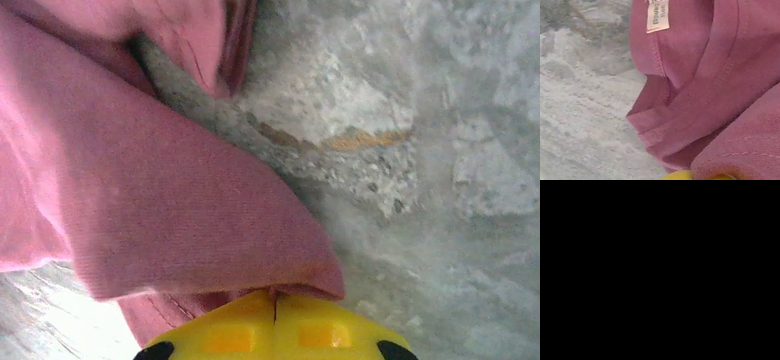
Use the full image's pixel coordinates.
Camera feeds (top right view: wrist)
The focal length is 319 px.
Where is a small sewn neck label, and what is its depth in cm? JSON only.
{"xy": [657, 14], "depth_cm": 24.5}
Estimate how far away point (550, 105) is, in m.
0.254
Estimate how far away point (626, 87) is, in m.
0.252
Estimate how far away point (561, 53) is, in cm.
26.6
